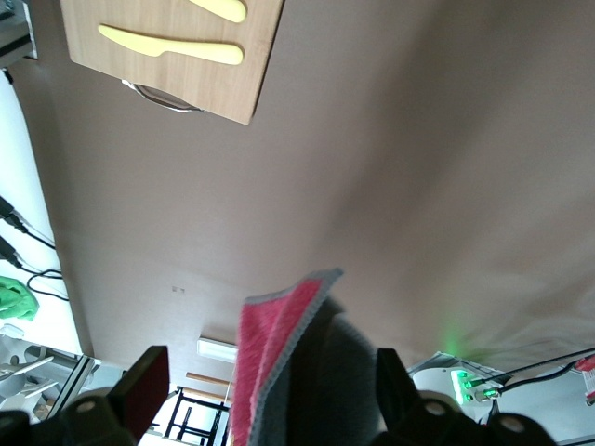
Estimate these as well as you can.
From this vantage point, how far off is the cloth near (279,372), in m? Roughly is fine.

The cloth near (279,372) sits about 0.14 m away.

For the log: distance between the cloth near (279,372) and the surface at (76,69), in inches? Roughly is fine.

The distance is about 21 in.

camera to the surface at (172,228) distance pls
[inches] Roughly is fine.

27 in from the camera.

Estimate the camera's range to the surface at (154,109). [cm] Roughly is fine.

It's about 51 cm away.

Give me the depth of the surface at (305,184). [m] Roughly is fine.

Estimated at 0.56 m.

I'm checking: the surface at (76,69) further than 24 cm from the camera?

Yes.

